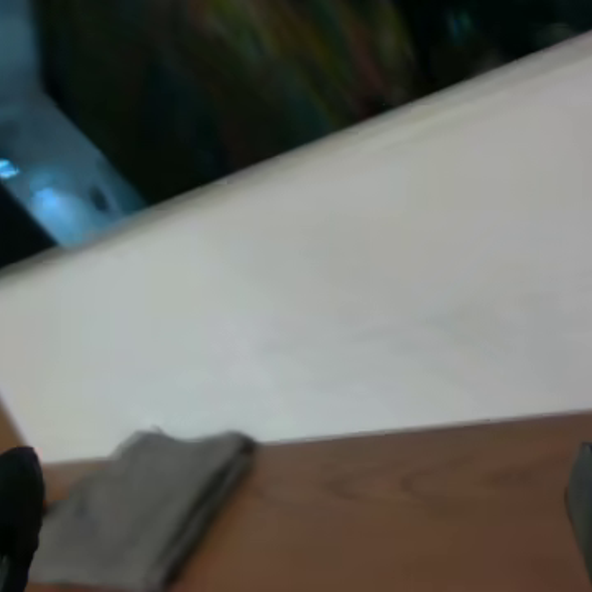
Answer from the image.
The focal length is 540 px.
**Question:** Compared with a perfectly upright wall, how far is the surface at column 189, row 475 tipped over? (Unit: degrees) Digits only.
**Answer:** 89

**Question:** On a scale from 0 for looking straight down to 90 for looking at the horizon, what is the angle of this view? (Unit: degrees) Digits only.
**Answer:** 75

